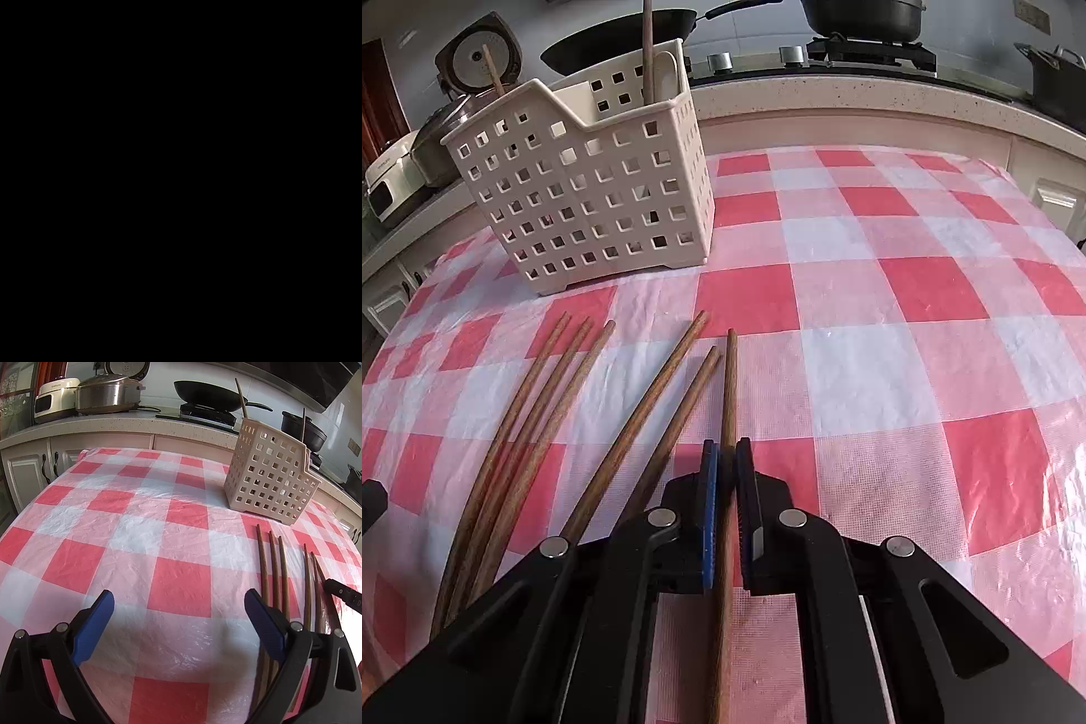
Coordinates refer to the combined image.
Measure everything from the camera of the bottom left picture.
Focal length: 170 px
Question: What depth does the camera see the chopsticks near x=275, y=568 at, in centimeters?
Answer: approx. 19.0 cm

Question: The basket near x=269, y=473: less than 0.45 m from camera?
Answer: yes

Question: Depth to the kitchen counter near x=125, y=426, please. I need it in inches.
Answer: approx. 14.2 in

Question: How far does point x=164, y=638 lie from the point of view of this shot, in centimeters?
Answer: approx. 11.9 cm

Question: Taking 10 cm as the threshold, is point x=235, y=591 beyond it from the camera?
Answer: yes

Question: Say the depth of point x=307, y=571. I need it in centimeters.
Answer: approx. 19.4 cm

